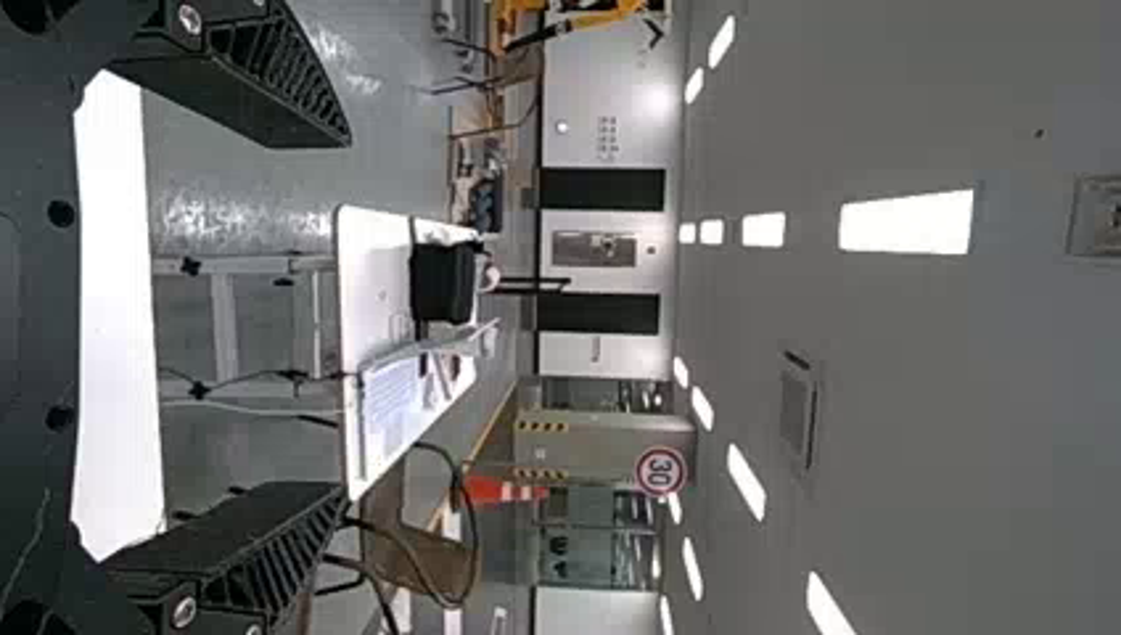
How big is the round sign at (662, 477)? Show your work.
Physical size ≈ 42.9 cm
Edge pixels: (662, 448), (662, 496)
Apparent size = 496 - 448 = 48 px
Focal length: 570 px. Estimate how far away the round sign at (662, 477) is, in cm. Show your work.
Distance from the camera = focal length * physical size / apparent size = 570 * 42.9 / 48 = 509.4 cm
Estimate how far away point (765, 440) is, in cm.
485.1
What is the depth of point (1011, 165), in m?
2.129
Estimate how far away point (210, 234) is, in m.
1.809
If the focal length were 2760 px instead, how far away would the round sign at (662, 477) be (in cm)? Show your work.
Distance from the camera = focal length * physical size / apparent size = 2760 * 42.9 / 48 = 2466.8 cm
